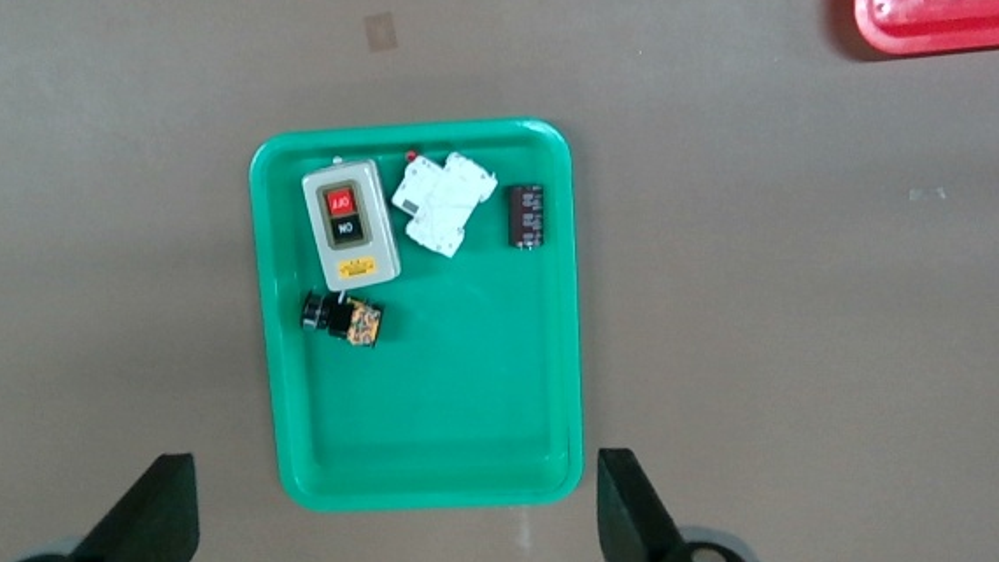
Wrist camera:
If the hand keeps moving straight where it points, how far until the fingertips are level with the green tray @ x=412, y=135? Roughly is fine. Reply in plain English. The remaining forward travel before the fingers are even with the green tray @ x=412, y=135 is 16 in.
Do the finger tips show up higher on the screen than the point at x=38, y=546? Yes.
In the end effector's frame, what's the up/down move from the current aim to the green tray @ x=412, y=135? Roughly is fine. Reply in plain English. In the eye-in-hand camera, the up/down gap between the gripper's aim and the green tray @ x=412, y=135 is 3 in up.
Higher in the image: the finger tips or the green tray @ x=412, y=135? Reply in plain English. In the image, the green tray @ x=412, y=135 appears higher than the finger tips.
